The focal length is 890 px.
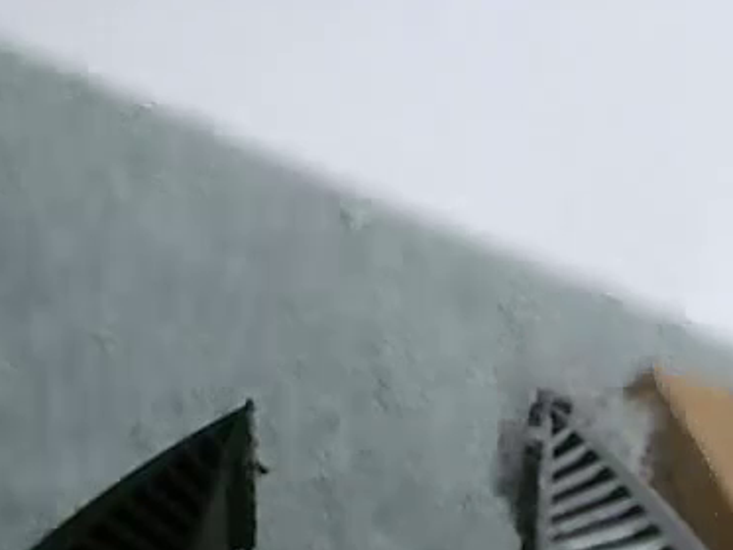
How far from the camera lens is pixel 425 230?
0.490m

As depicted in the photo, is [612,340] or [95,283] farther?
[612,340]

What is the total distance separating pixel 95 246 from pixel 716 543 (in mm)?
251

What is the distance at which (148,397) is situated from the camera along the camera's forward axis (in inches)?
11.32

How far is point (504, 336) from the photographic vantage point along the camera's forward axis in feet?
1.442

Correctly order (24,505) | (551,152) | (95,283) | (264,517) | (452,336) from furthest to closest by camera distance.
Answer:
1. (551,152)
2. (452,336)
3. (95,283)
4. (264,517)
5. (24,505)

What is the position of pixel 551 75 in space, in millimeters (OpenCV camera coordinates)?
(94, -102, 463)

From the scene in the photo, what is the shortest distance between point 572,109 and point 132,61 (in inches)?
8.98

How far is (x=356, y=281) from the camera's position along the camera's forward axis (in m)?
0.412

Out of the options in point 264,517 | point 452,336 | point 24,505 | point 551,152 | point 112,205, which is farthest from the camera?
point 551,152

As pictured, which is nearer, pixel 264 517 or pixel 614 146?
pixel 264 517

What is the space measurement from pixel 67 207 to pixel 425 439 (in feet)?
0.552

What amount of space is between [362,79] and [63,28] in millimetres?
149

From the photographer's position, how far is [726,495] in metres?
0.321

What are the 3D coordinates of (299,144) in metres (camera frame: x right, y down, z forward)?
(-0.036, -0.069, 0.470)

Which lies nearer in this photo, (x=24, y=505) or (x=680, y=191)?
(x=24, y=505)

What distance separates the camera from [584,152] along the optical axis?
491mm

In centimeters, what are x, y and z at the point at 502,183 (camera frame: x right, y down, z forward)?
(7.5, -5.0, 49.7)

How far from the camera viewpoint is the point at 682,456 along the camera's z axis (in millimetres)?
342

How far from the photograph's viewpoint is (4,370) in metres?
0.266

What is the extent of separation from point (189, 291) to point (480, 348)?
0.148 metres

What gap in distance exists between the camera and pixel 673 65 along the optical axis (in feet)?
1.535

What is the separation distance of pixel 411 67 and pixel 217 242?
0.145 meters
